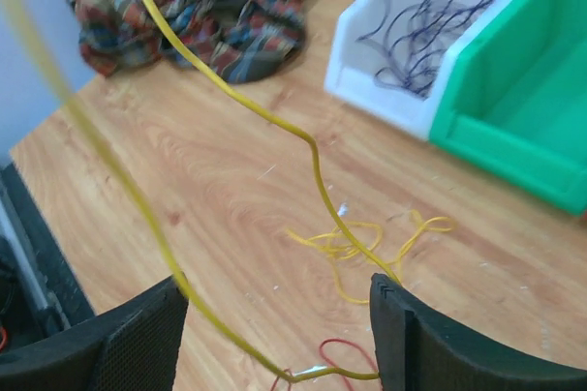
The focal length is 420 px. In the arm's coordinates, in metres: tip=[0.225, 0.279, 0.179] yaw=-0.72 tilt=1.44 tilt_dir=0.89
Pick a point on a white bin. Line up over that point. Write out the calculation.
White bin: pixel (375, 92)
Where the gripper would land: (365, 384)
Gap right in the picture: about 0.038 m
Gap up in the picture: about 0.226 m
Picture right, in the arm's axes = (cos(yaw), sin(yaw)) = (cos(-0.72), sin(-0.72)) = (0.752, -0.659)
Picture up, in the arm's axes = (-sin(yaw), cos(yaw)) = (0.659, 0.752)
Move = gap right * picture right + gap up * picture up = 0.038 * (0.752, -0.659) + 0.226 * (0.659, 0.752) = (0.178, 0.145) m
New position = tip + move = (0.225, 0.279) + (0.178, 0.145) = (0.403, 0.424) m
Length of the move = sqrt(0.178^2 + 0.145^2) = 0.230 m
Already lined up (within 0.02 m)? 0.230 >= 0.02, so no
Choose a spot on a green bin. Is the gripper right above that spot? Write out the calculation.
Green bin: pixel (559, 107)
Where the gripper would land: (365, 384)
Gap right in the picture: about 0.179 m
Gap up in the picture: about 0.198 m
Picture right, in the arm's axes = (cos(yaw), sin(yaw)) = (cos(-0.72), sin(-0.72)) = (0.752, -0.659)
Picture up, in the arm's axes = (-sin(yaw), cos(yaw)) = (0.659, 0.752)
Move = gap right * picture right + gap up * picture up = 0.179 * (0.752, -0.659) + 0.198 * (0.659, 0.752) = (0.265, 0.031) m
New position = tip + move = (0.225, 0.279) + (0.265, 0.031) = (0.490, 0.310) m
Length of the move = sqrt(0.265^2 + 0.031^2) = 0.267 m
Lined up (within 0.02 m)? 0.267 >= 0.02, so no
